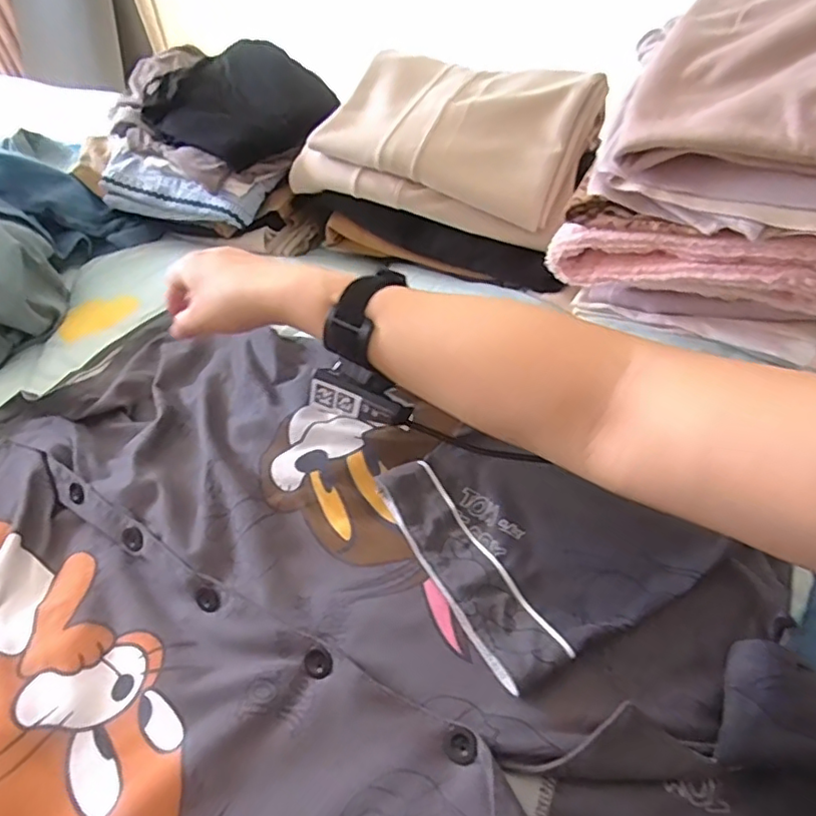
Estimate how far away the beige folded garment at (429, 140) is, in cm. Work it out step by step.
Edge pixels: (311, 133), (572, 195)
True span: about 28.8 cm
Apparent span = sqrt((572 - 311)^2 + (195 - 133)^2) = 268 px
Focal length: about 590 px
Depth = focal length * true span / apparent span = 590 * 28.8 / 268 = 63.4 cm
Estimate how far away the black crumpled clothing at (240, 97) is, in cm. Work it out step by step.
Edge pixels: (163, 140), (314, 73)
True span: about 19.9 cm
Apparent span = sqrt((314 - 163)^2 + (140 - 73)^2) = 165 px
Depth = focal length * true span / apparent span = 590 * 19.9 / 165 = 71.2 cm
